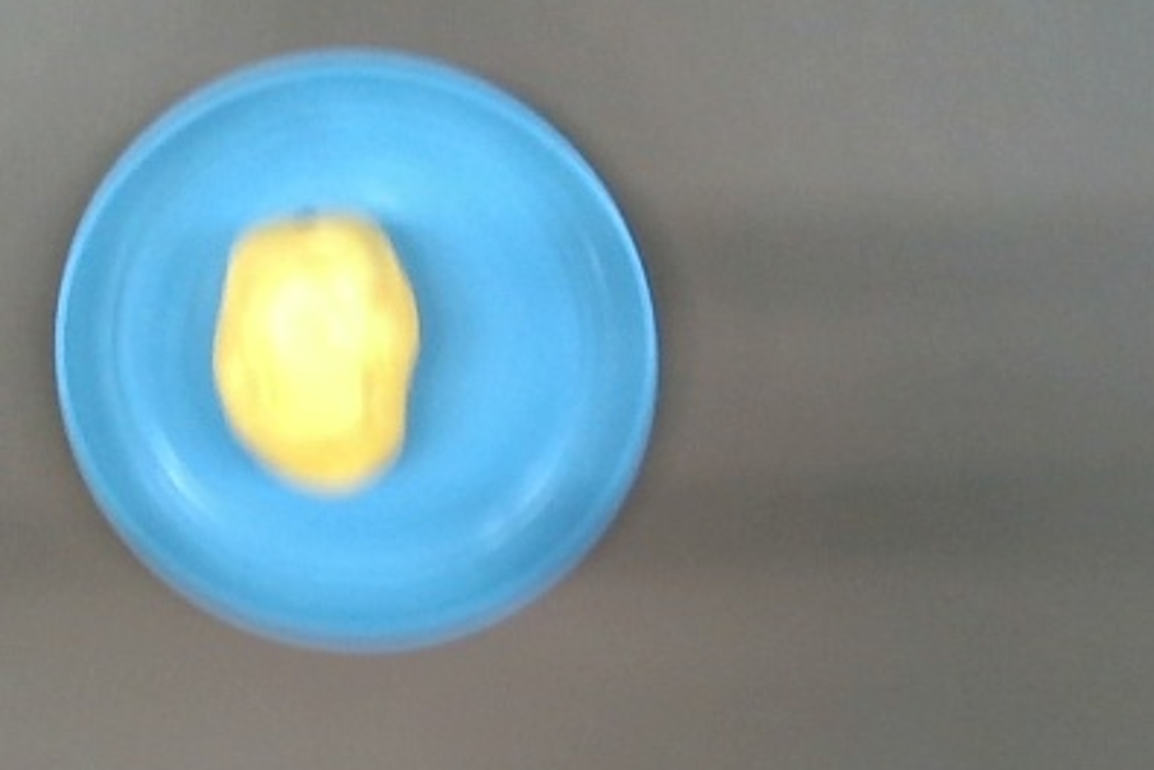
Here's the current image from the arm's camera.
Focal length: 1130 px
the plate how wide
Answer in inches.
7.8
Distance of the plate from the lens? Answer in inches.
15.9
